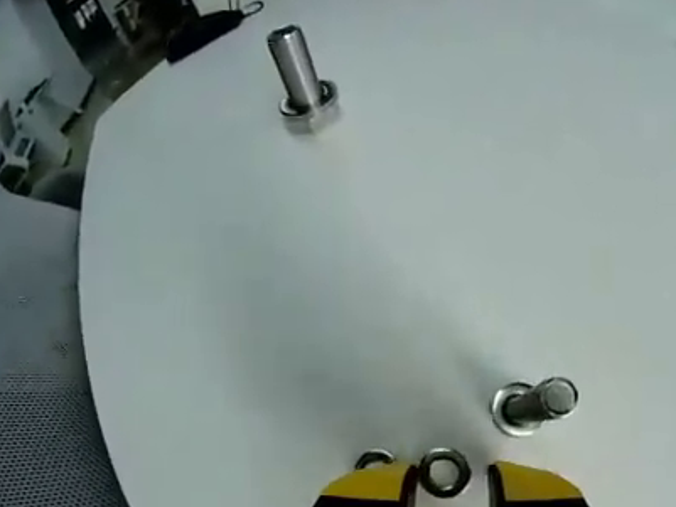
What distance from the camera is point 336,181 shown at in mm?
183

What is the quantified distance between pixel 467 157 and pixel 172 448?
0.205 metres

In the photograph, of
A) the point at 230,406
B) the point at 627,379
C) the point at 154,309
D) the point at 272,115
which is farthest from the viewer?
the point at 272,115

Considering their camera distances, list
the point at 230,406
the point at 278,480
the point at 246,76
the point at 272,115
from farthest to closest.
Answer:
the point at 246,76
the point at 272,115
the point at 230,406
the point at 278,480

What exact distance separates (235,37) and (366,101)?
0.261 metres

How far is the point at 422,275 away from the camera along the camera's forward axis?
14.3cm

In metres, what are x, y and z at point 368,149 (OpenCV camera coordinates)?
(0.014, -0.057, 0.188)

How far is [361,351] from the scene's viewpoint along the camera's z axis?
0.447 feet

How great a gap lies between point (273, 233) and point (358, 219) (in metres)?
0.044

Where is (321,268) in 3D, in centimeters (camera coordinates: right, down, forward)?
(-0.8, 0.7, 16.0)

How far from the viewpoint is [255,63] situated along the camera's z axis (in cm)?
29.0

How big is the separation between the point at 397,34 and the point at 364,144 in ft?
0.452

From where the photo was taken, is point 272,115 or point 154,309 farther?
point 272,115

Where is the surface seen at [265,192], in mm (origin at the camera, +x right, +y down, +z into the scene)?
(-41, -34, 195)

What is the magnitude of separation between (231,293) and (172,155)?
0.150 meters

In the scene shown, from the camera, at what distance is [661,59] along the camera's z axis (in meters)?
0.180

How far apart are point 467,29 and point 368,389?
27.4cm

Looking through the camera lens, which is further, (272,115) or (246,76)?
(246,76)

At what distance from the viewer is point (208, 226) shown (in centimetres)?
19.7

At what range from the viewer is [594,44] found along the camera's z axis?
0.200m

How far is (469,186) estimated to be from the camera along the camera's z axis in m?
0.158

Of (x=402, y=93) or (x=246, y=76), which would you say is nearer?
(x=402, y=93)

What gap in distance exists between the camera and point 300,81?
0.181 m
